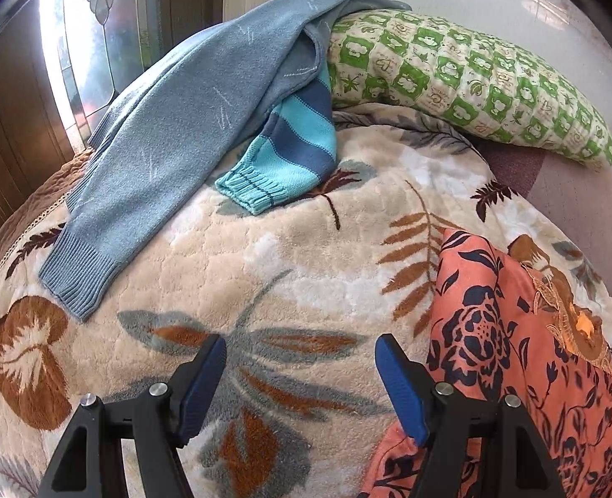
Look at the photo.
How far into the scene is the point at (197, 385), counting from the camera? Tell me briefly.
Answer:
Seen from the camera, the point at (197, 385) lies at a depth of 3in.
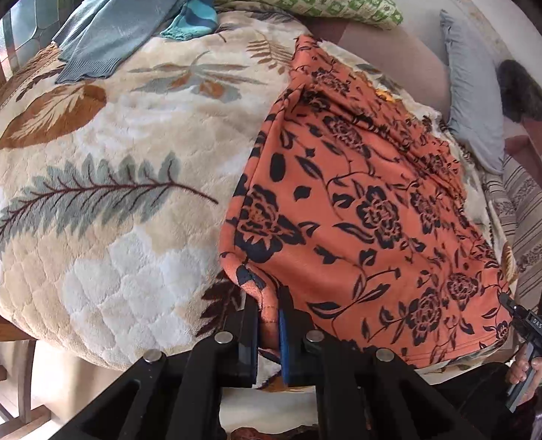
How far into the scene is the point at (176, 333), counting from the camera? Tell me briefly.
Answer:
Seen from the camera, the point at (176, 333) lies at a depth of 5in.
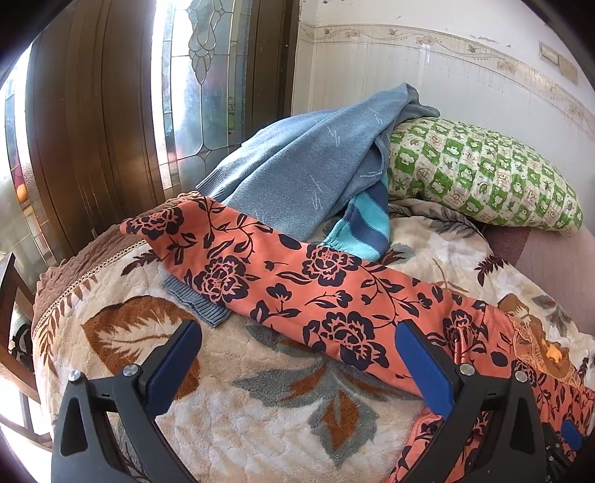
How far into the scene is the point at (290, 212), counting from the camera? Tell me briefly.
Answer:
Seen from the camera, the point at (290, 212) lies at a depth of 13in.
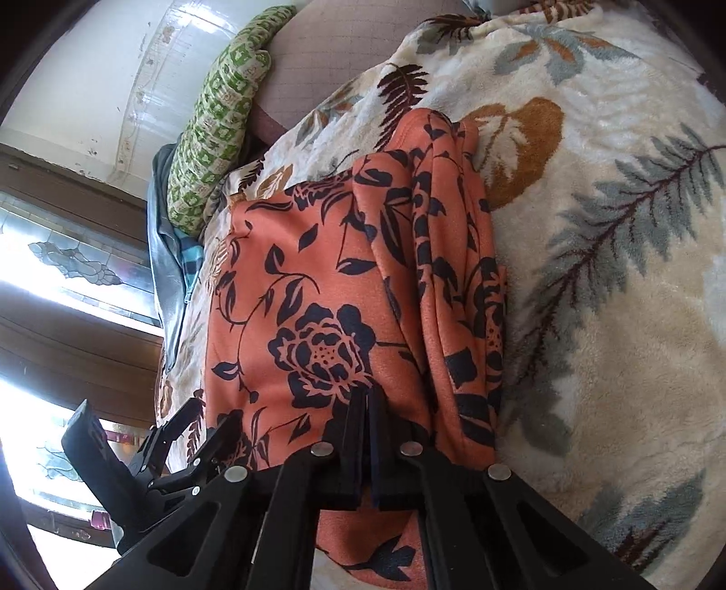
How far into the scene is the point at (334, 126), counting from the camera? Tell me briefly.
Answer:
Seen from the camera, the point at (334, 126) lies at a depth of 13in.
